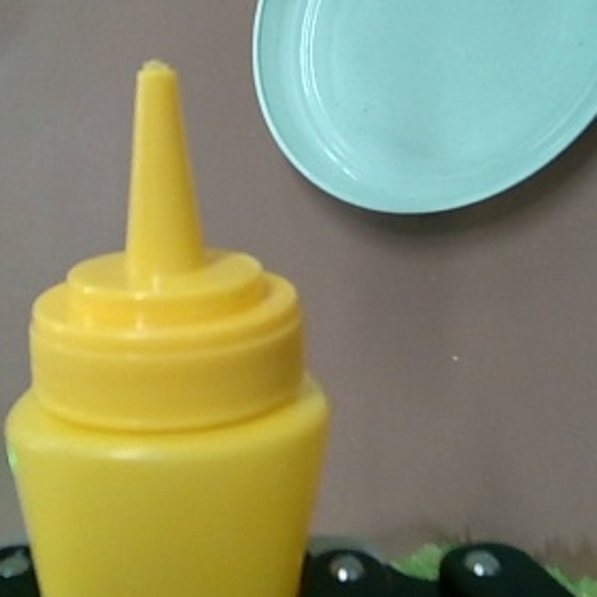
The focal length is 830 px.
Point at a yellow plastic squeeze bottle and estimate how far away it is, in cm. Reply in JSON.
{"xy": [166, 430], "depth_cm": 9.3}
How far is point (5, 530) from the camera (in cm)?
53.5
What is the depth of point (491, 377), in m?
0.358
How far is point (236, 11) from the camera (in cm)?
48.9
